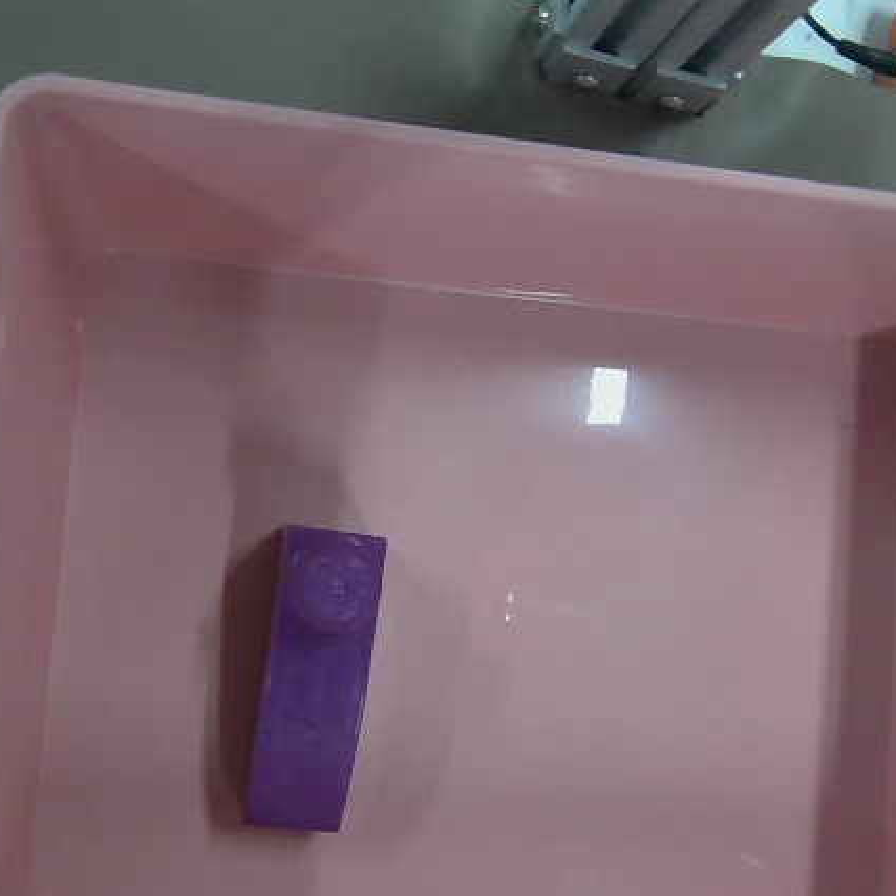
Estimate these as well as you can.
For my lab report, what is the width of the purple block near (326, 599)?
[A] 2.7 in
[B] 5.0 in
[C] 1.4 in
C

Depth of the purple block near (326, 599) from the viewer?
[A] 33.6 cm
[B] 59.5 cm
A

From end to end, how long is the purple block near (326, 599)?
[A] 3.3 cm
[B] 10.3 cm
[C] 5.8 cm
B

